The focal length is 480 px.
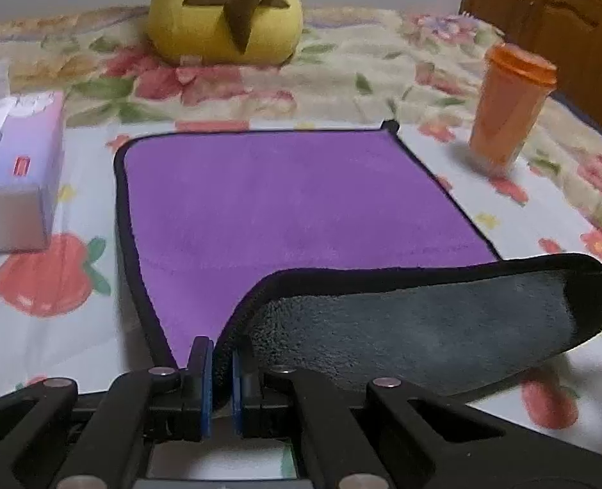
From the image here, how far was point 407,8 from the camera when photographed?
5.802 feet

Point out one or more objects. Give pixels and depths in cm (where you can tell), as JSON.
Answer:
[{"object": "grey underside", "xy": [414, 320]}, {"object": "purple towel", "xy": [286, 198], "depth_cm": 38.1}, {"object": "orange lidded cup", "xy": [510, 112], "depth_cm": 44.4}]

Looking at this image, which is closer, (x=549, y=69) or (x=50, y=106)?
(x=50, y=106)

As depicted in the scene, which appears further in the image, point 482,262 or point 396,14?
point 396,14

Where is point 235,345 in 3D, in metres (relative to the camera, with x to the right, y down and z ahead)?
(-0.018, 0.029, 0.132)

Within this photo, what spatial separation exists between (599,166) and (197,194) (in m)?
0.63

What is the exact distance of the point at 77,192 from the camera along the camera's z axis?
0.35 m

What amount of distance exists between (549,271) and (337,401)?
7.82 inches

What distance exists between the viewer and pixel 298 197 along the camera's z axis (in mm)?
384

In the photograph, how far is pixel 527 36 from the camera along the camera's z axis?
151.8 cm

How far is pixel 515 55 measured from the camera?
1.364ft

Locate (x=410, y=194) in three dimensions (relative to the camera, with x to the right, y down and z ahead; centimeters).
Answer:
(9.9, -4.4, 42.1)

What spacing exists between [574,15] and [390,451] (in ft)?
5.60

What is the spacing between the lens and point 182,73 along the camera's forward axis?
0.58 meters

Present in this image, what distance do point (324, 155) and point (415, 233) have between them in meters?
0.13

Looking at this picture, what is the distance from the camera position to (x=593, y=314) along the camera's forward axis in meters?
0.25

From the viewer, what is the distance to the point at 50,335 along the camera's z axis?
0.792 feet

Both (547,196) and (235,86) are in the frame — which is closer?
(547,196)
